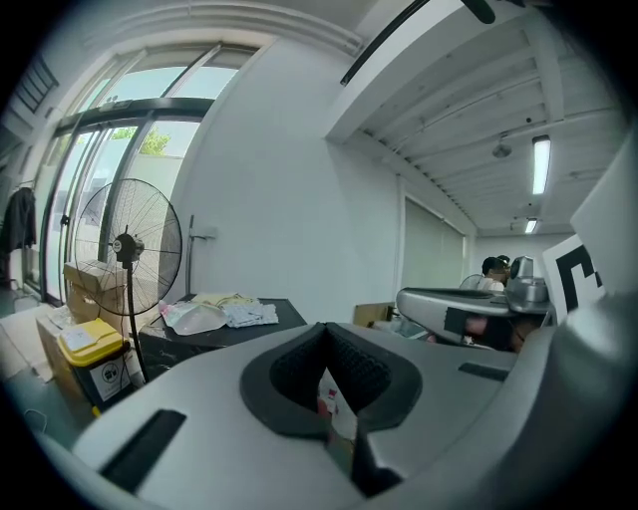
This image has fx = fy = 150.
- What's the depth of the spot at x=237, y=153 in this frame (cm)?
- 95.9 cm.
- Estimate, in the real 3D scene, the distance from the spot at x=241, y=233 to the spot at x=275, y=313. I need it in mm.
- 657 mm.
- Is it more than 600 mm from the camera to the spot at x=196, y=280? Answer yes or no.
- Yes.
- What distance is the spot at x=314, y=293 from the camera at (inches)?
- 50.8 in.
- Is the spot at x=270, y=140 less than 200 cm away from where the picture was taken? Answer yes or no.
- Yes.
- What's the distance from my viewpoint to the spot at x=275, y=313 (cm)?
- 65.7 cm.
